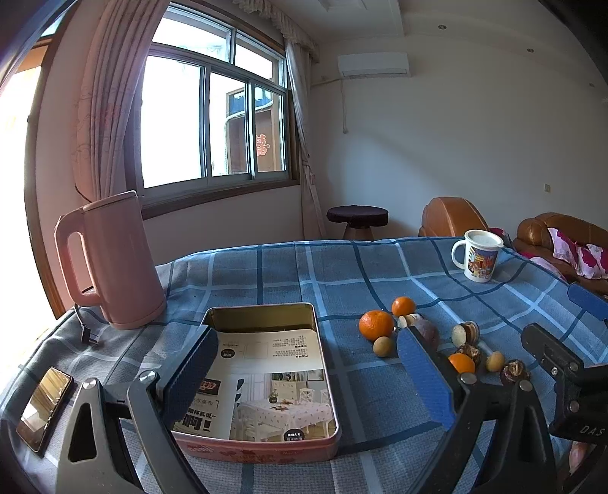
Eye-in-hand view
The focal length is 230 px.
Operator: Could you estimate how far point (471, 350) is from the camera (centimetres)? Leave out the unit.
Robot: 22.5
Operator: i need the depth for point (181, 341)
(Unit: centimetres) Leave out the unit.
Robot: 30.0
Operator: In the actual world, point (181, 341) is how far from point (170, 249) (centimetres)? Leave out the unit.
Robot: 104.4
